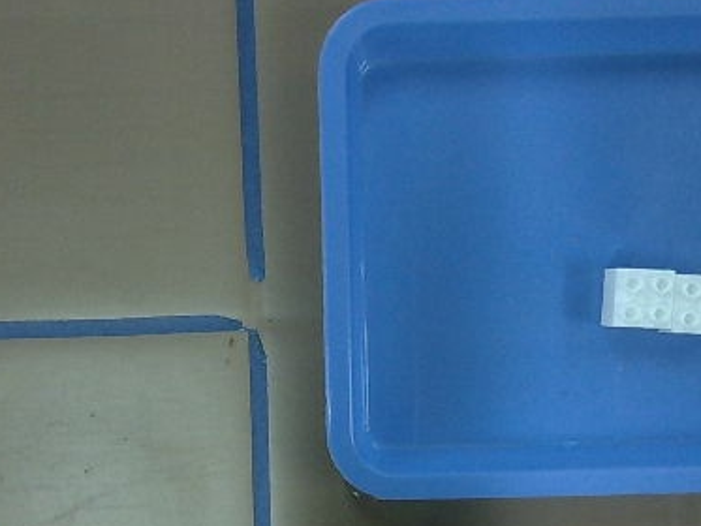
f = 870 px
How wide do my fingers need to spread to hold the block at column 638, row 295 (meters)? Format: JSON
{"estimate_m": 0.04}
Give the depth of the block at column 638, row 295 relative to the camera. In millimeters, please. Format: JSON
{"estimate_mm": 477}
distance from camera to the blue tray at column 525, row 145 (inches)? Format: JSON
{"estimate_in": 19}
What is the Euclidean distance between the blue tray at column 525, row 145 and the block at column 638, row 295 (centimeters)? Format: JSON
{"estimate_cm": 10}
